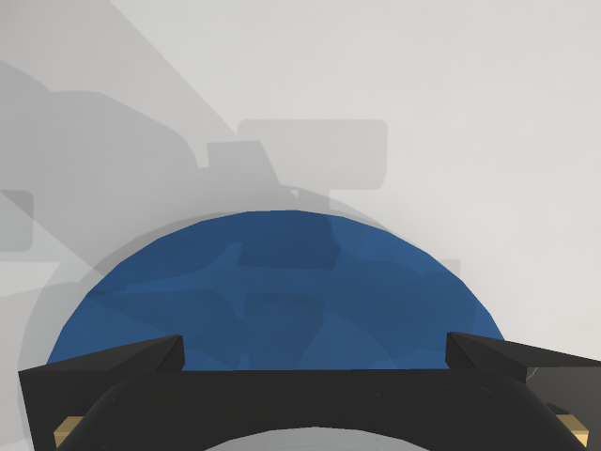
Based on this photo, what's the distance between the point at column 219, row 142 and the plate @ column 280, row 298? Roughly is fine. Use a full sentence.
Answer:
Between the point at column 219, row 142 and the plate @ column 280, row 298, the distance is 9 centimetres.
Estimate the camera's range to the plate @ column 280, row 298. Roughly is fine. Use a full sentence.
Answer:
The plate @ column 280, row 298 lies at roughly 19 centimetres from the camera.
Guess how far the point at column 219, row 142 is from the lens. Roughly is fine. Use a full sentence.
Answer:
The distance from the camera to the point at column 219, row 142 comes out to 18 centimetres.
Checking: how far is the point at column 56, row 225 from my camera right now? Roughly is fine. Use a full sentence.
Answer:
The point at column 56, row 225 lies at roughly 19 centimetres from the camera.
